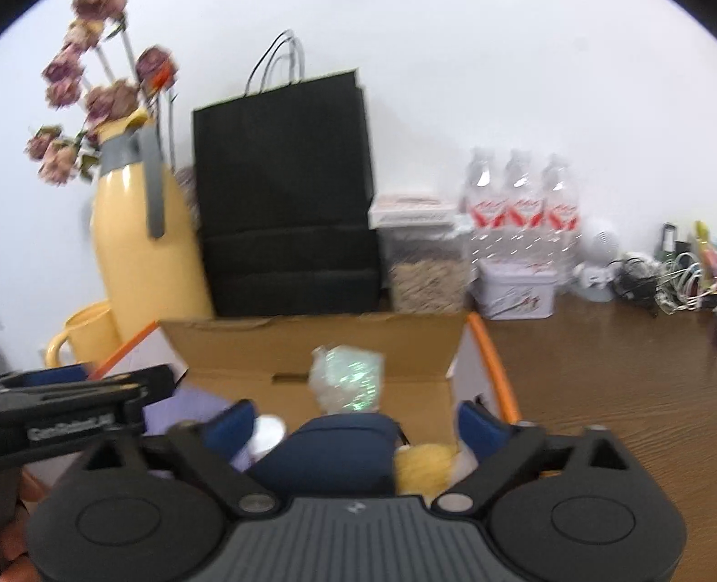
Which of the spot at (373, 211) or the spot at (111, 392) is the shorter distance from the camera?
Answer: Looking at the spot at (373, 211) and the spot at (111, 392), what sits nearer the lens is the spot at (111, 392).
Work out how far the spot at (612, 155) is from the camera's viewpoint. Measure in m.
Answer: Relative to the camera, the spot at (612, 155) sits at a depth of 0.431 m.
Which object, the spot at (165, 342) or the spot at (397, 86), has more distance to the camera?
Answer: From the camera's viewpoint, the farther of the spot at (165, 342) and the spot at (397, 86) is the spot at (397, 86).
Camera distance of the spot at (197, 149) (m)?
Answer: The range from the camera to the spot at (197, 149) is 0.425 m.
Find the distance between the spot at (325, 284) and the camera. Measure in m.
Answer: The z-distance from the camera to the spot at (325, 284) is 0.459 m.
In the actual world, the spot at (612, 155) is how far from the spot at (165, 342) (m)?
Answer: The spot at (612, 155) and the spot at (165, 342) are 0.730 m apart.
